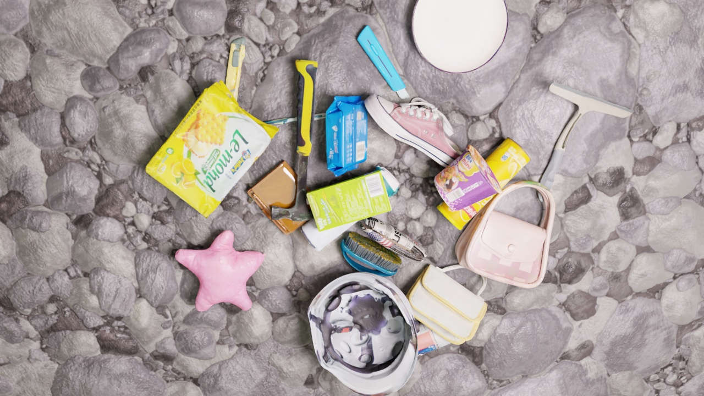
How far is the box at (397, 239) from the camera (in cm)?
110.0
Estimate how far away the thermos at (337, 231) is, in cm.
107.0
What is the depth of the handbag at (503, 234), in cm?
110.7
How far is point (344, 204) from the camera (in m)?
1.005
